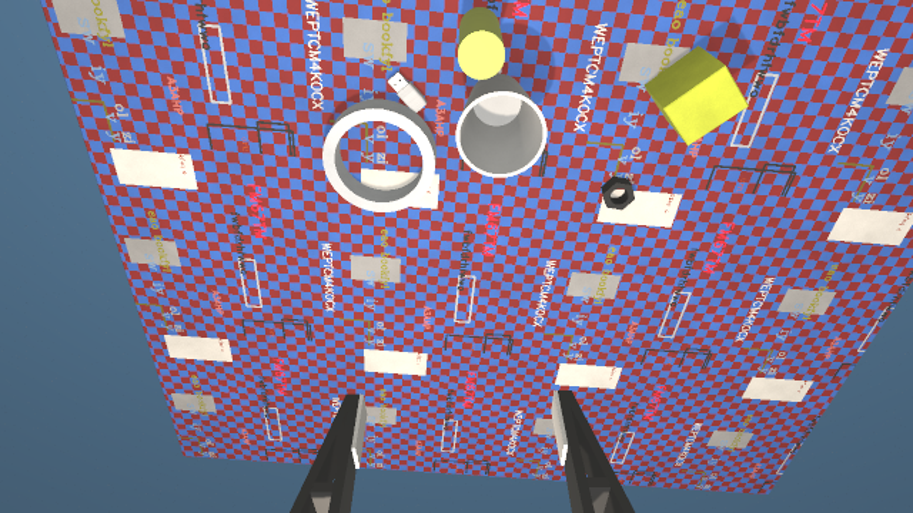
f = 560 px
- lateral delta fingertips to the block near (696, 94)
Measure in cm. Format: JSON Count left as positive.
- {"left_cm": -17.7}
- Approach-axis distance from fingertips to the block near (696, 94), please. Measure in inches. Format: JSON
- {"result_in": 12.0}
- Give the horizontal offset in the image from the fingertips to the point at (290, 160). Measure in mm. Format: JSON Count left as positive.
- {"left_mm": 147}
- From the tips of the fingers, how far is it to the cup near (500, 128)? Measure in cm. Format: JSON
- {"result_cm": 36.8}
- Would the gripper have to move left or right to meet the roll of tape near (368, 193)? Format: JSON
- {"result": "left"}
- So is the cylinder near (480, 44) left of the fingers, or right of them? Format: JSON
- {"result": "right"}
